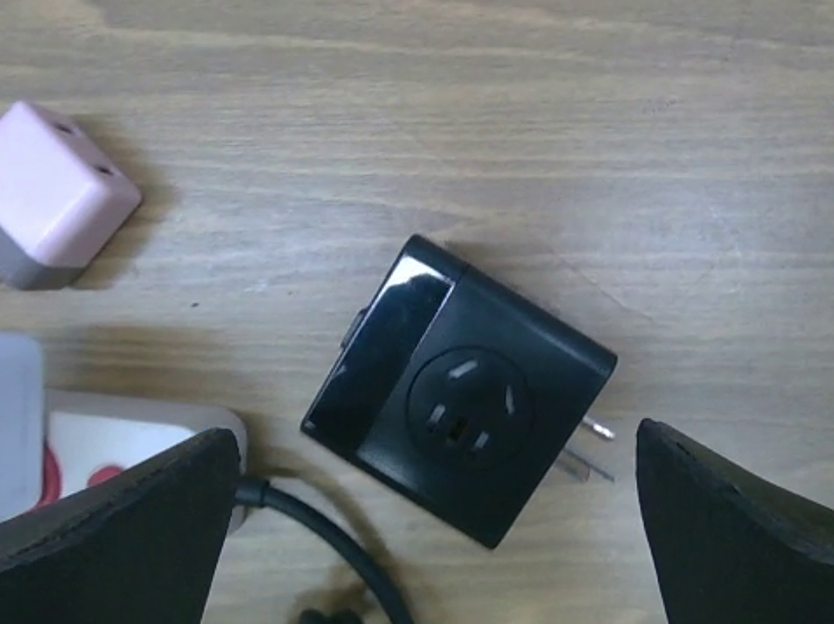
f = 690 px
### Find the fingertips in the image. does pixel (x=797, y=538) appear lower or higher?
Lower

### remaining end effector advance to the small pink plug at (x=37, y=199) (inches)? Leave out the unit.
3.5

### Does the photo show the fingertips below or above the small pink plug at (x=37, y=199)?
Below

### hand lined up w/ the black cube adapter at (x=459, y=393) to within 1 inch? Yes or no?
Yes

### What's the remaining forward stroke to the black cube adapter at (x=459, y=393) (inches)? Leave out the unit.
0.9

